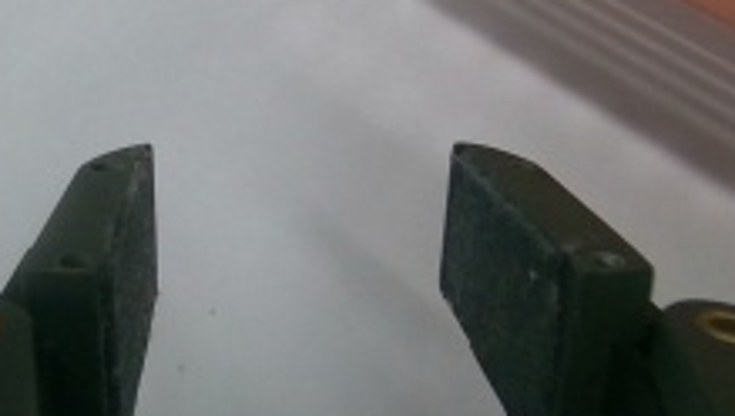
Of the spot at column 119, row 142 and the spot at column 545, row 229, the lower depth value goes to the spot at column 545, row 229.
Of the spot at column 129, row 45 and the spot at column 179, row 327, the lower depth value goes to the spot at column 179, row 327.
Measured from the camera, the spot at column 528, row 102 is 6.4 inches away.
The spot at column 599, row 35 sits 6.5 inches from the camera.
